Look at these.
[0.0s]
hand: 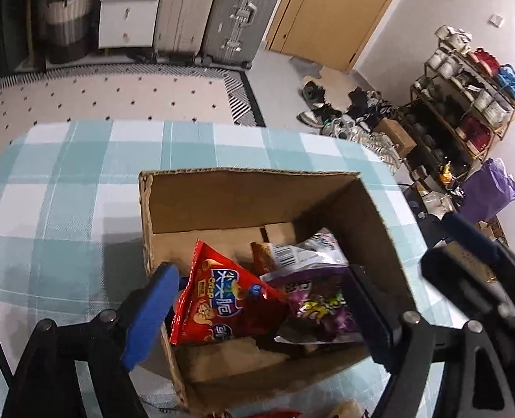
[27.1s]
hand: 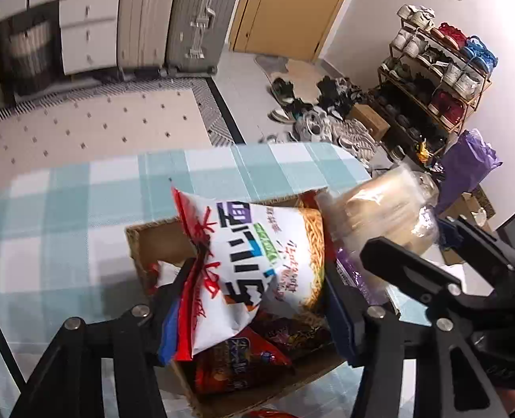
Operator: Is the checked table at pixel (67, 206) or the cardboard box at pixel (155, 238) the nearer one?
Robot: Looks like the cardboard box.
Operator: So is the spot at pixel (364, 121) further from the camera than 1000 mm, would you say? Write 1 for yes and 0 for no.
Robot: 1
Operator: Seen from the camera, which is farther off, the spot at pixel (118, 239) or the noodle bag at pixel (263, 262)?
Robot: The spot at pixel (118, 239).
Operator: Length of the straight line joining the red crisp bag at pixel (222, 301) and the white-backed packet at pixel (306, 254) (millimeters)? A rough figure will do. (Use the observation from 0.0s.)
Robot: Looks like 88 mm.
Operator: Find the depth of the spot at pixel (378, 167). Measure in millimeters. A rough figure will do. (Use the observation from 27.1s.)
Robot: Around 1307 mm.
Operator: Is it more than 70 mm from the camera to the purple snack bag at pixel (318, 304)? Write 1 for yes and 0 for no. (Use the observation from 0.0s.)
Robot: 1
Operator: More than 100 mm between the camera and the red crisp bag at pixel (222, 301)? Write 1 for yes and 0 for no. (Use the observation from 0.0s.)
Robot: 1
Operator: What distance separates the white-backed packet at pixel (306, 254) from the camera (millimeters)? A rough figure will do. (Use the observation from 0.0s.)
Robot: Looks like 208 mm.
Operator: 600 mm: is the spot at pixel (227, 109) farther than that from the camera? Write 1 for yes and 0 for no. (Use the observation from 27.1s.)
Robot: 1
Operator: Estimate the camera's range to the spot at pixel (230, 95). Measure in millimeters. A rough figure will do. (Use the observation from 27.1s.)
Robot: About 1322 mm.
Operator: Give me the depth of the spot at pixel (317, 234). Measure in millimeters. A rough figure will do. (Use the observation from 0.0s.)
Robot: The spot at pixel (317, 234) sits about 242 mm away.
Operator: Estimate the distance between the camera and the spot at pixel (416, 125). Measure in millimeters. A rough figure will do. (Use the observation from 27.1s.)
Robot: Somewhere near 1323 mm.
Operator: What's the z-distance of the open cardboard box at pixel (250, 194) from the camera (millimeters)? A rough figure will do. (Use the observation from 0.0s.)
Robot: Roughly 206 mm from the viewpoint.
